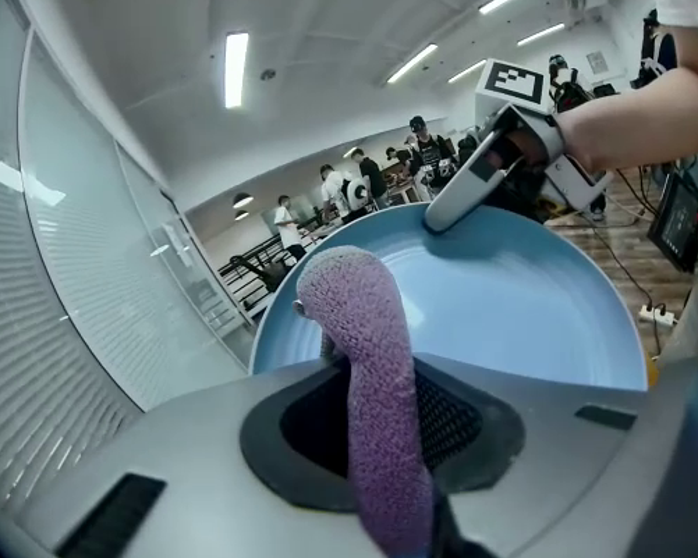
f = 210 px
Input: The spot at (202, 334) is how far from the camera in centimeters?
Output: Roughly 127 centimeters.
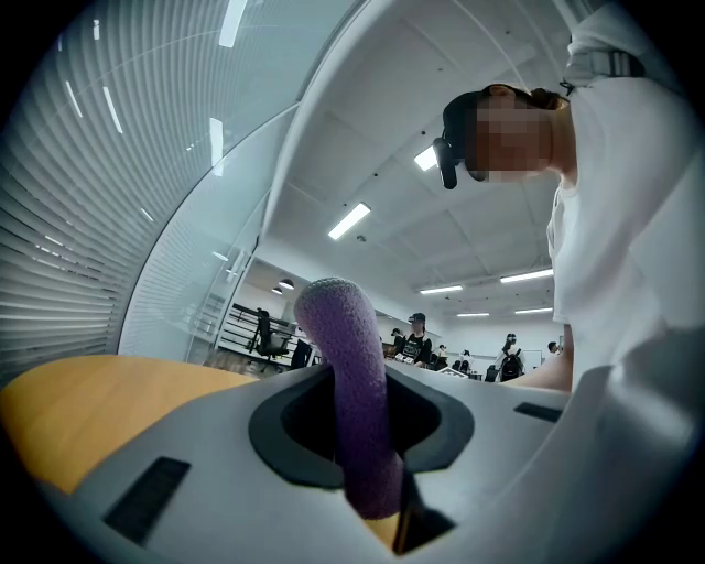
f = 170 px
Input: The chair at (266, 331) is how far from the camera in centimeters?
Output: Roughly 277 centimeters.
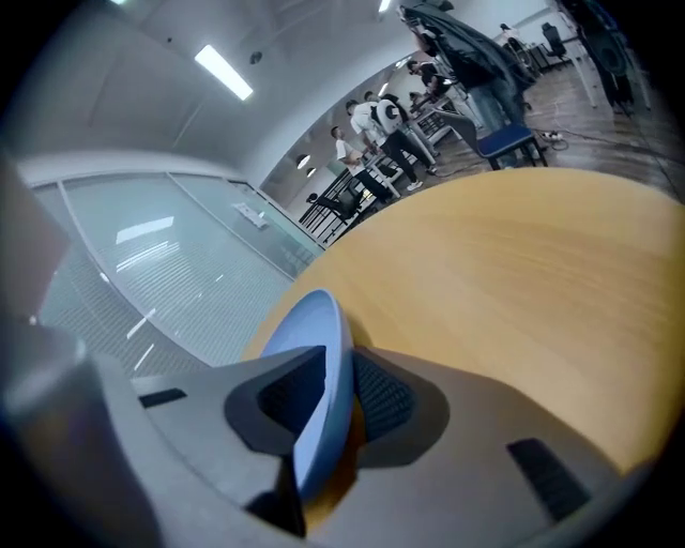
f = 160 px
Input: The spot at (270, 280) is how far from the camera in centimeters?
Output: Roughly 135 centimeters.
